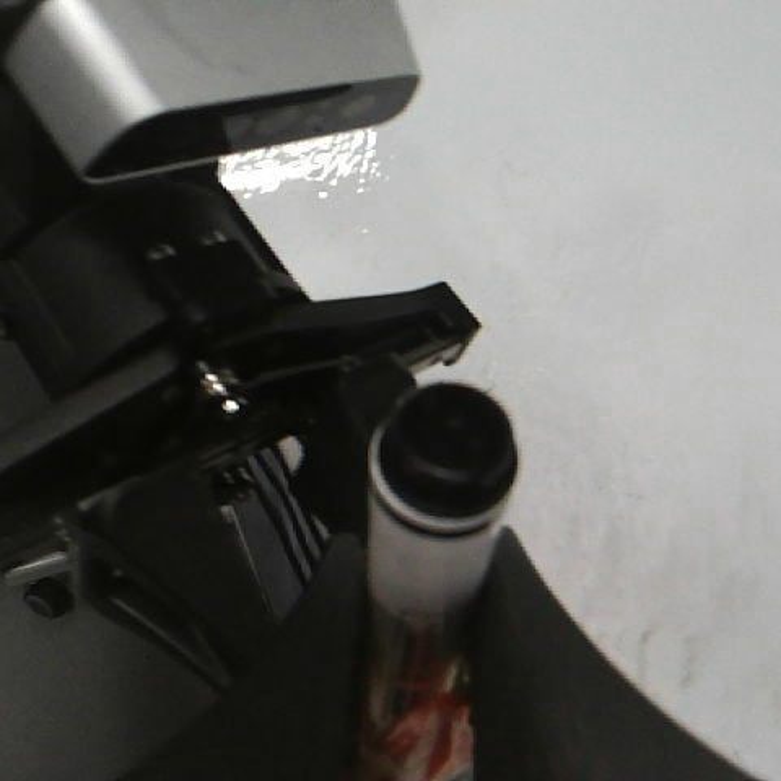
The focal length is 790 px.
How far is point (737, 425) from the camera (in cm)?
26.9
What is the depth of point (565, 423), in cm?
31.0
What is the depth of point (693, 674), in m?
0.251
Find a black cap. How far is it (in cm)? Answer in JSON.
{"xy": [448, 459], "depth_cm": 8.2}
